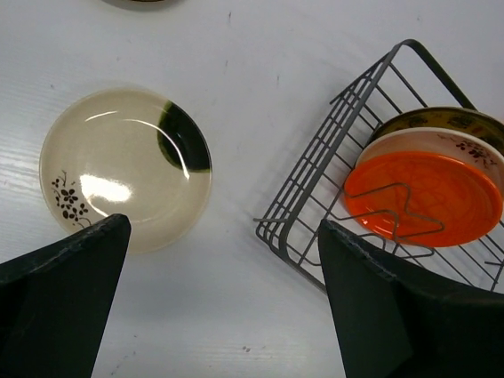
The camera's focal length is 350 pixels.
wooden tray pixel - Not in the image.
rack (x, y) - column 325, row 193
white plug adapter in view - False.
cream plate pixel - column 120, row 174
